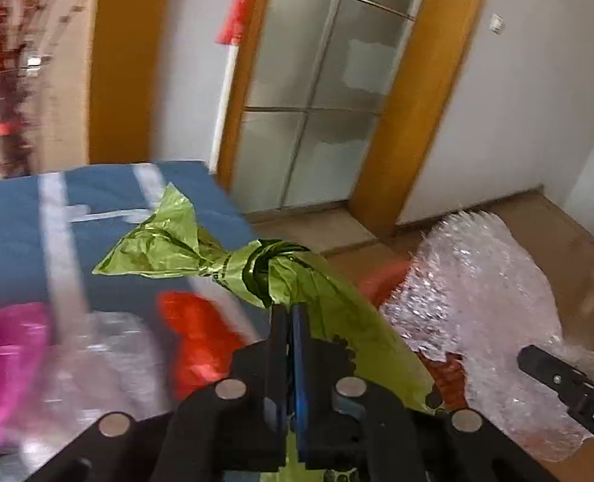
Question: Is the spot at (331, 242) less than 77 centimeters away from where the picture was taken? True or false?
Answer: false

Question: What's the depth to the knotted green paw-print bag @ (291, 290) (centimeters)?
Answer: 13.2 centimeters

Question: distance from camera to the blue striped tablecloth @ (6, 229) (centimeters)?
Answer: 31.2 centimeters

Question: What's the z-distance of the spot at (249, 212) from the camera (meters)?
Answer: 1.681 meters

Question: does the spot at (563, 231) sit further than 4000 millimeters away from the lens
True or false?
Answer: false

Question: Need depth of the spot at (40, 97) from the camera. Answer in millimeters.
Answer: 406 millimeters

